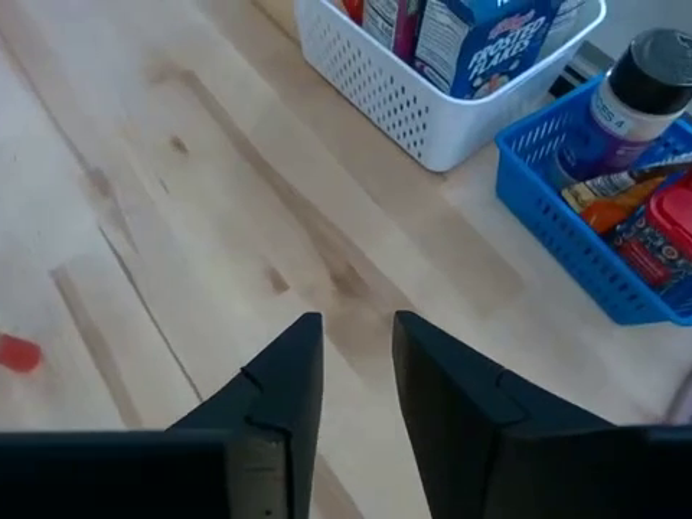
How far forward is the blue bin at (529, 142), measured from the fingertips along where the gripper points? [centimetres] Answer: 23.0 cm
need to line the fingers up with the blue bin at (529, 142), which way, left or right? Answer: Right
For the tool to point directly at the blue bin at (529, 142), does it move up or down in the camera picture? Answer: Up
